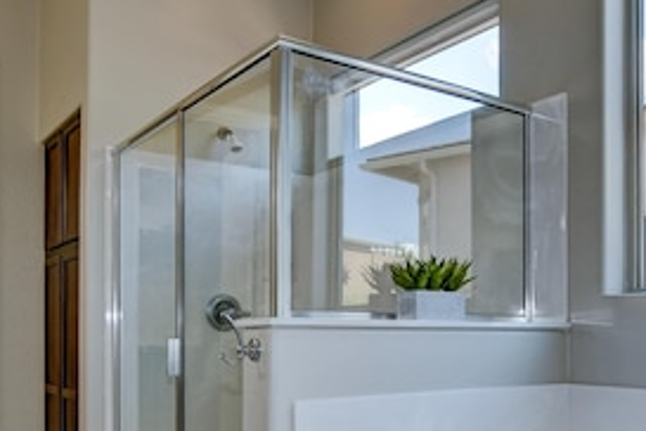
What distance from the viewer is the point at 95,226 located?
3117 millimetres

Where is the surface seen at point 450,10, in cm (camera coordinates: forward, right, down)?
(290, 50, -77)

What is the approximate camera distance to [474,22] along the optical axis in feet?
9.30

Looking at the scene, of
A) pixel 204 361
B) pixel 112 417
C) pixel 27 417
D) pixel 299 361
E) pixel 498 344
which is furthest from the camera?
pixel 27 417

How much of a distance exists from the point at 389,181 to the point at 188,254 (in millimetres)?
767

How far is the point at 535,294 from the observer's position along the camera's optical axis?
7.71ft

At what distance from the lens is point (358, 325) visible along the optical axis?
1.86 meters

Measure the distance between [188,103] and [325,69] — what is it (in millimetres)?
663

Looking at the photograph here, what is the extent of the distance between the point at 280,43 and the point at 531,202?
974 millimetres

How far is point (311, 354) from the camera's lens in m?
1.79

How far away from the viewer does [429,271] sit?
84.4 inches

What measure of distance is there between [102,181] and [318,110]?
50.3 inches

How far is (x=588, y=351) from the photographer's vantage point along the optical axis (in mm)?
2198

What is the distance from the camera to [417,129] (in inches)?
101

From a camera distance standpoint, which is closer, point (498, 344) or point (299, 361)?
point (299, 361)

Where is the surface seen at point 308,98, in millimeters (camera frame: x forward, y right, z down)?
(2145, -34, -322)

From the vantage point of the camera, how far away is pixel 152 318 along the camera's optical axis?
2897 millimetres

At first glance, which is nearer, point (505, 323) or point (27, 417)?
point (505, 323)

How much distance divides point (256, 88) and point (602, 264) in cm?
116

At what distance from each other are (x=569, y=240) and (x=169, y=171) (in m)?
1.49

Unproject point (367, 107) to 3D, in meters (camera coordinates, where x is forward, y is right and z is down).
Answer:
(2.43, 0.15, -0.34)

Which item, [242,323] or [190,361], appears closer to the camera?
[242,323]

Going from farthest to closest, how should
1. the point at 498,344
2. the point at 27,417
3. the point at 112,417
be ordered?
the point at 27,417 → the point at 112,417 → the point at 498,344
